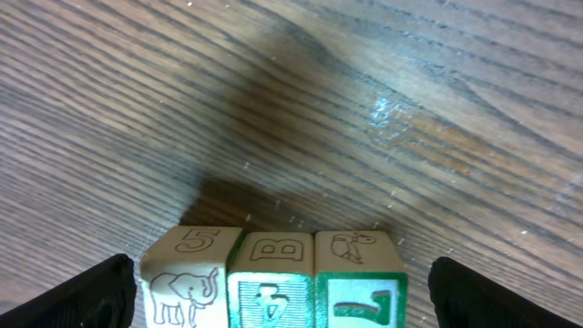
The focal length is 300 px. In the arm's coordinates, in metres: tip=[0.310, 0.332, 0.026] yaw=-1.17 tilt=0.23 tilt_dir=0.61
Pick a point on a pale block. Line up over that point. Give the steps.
Pale block: pixel (185, 261)
Spot straight below the gripper: (288, 267)
Offset right in the picture ≈ -0.034 m
Offset up in the picture ≈ 0.002 m
Picture right, in the arm's axes = (cos(yaw), sin(yaw)) = (cos(-1.17), sin(-1.17)) = (0.390, -0.921)
Picture up, in the arm's axes = (-sin(yaw), cos(yaw)) = (0.921, 0.390)
Move = offset right × picture right + offset up × picture up = -0.034 × (0.390, -0.921) + 0.002 × (0.921, 0.390) = (-0.011, 0.032) m
Target = tip + move = (0.310, 0.332) + (-0.011, 0.032) = (0.299, 0.364) m
Length of the move = √((-0.011)² + 0.032²) = 0.034 m
Lined up already (within 0.02 m)? 0.034 ≥ 0.02, so no
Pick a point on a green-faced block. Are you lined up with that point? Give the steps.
Green-faced block: pixel (361, 276)
Spot straight below the gripper: (288, 267)
Offset right in the picture ≈ 0.023 m
Offset up in the picture ≈ 0.000 m
Picture right, in the arm's axes = (cos(yaw), sin(yaw)) = (cos(-1.17), sin(-1.17)) = (0.390, -0.921)
Picture up, in the arm's axes = (-sin(yaw), cos(yaw)) = (0.921, 0.390)
Move = offset right × picture right + offset up × picture up = 0.023 × (0.390, -0.921) + 0.000 × (0.921, 0.390) = (0.009, -0.021) m
Target = tip + move = (0.310, 0.332) + (0.009, -0.021) = (0.319, 0.311) m
Length of the move = √(0.009² + (-0.021)²) = 0.023 m
Lined up (within 0.02 m)? 0.023 ≥ 0.02, so no
